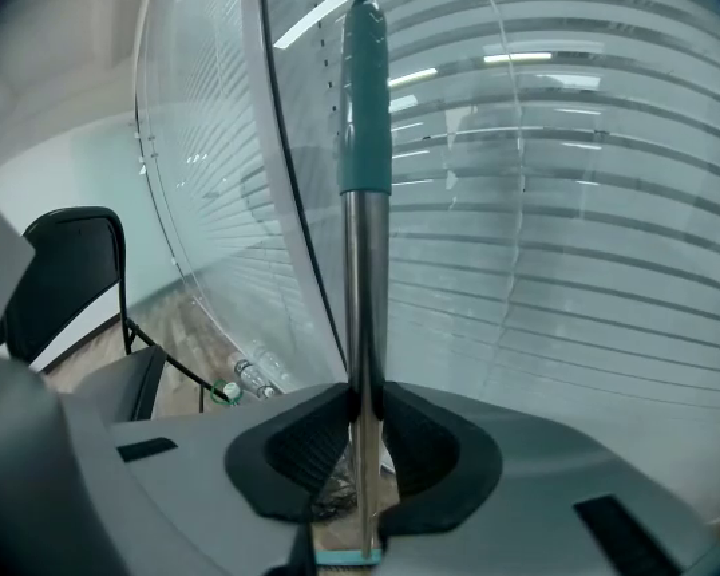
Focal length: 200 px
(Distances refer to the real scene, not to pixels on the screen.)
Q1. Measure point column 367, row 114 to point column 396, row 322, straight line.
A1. 19 cm

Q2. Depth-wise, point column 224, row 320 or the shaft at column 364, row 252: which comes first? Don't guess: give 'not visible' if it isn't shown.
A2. the shaft at column 364, row 252

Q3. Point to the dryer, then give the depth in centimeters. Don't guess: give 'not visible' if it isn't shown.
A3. not visible

